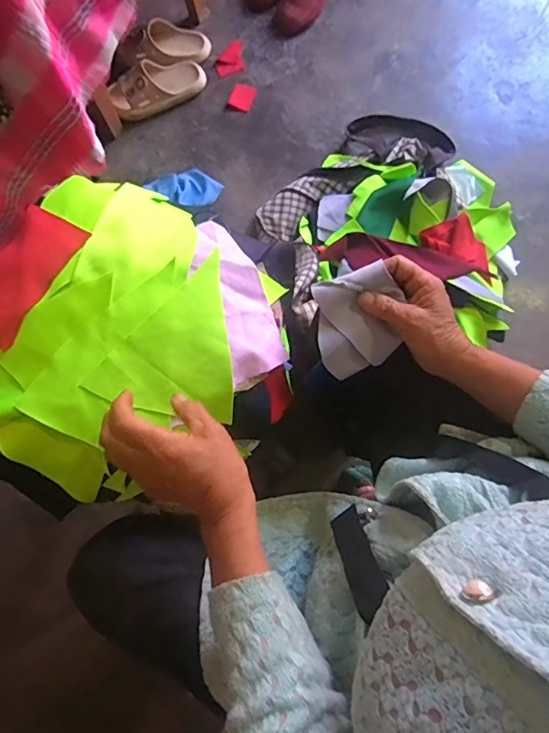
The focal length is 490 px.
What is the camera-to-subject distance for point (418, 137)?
3.459 feet

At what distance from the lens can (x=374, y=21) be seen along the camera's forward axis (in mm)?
1140

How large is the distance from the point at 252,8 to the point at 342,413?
972 mm

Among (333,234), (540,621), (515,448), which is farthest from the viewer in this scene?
(333,234)

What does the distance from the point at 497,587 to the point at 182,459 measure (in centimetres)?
23.0

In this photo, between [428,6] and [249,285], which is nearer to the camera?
[249,285]

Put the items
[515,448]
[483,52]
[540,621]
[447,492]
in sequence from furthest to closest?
1. [483,52]
2. [515,448]
3. [447,492]
4. [540,621]

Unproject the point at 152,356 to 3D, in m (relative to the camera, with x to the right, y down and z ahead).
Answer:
(-0.118, -0.009, 0.474)

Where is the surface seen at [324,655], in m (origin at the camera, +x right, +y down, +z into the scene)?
(0.041, 0.242, 0.413)

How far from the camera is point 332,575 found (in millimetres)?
445

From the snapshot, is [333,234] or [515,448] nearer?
[515,448]

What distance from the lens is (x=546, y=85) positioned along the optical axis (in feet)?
3.63

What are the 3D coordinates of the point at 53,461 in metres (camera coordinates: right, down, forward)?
(-0.219, 0.094, 0.483)

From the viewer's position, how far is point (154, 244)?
0.50 metres

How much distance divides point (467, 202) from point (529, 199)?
0.13 metres

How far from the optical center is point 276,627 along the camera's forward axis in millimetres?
365

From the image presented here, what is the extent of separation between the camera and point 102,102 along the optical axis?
101.2 cm

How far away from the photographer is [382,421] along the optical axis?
2.868 feet

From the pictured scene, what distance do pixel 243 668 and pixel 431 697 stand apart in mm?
143

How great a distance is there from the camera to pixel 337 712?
14.33 inches

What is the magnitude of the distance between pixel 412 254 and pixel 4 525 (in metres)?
0.89

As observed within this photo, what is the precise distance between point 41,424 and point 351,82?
1024 mm

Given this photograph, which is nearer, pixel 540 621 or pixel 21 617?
pixel 540 621
